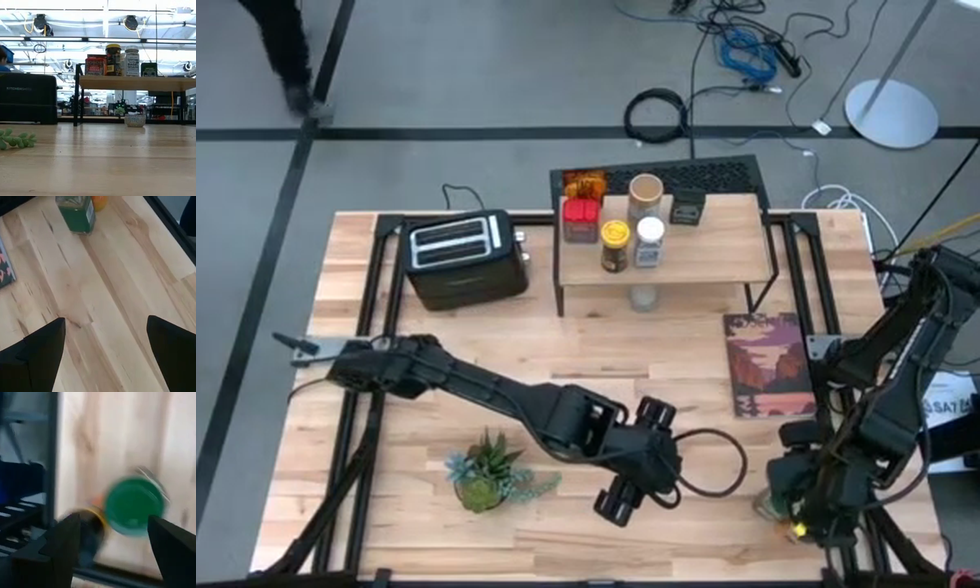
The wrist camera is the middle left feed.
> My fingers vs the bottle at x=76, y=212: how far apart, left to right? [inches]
About 1.3 in left, I think.
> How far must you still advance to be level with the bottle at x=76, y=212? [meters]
0.199 m from the fingertips.
